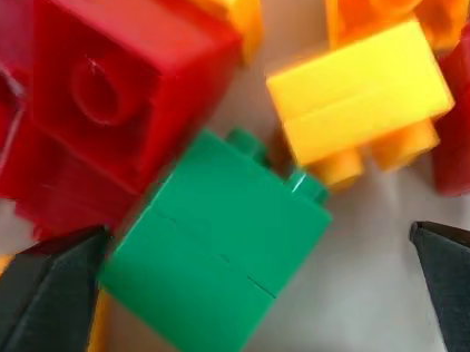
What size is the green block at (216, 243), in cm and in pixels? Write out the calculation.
Actual span ≈ 3.9 cm
Opposite edges: (156, 330), (269, 169)
Span in pixels = √((269 − 156)² + (330 − 169)²) = 197 px
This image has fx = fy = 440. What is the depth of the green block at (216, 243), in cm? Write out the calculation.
Distance = focal length × actual span ÷ span in pixels = 440 × 3.9 ÷ 197 = 8.7 cm
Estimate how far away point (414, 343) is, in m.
0.11
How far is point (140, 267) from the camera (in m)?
0.09
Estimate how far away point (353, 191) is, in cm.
10.8
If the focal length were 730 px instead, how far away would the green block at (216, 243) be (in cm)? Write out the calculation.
Distance = focal length × actual span ÷ span in pixels = 730 × 3.9 ÷ 197 = 14.5 cm
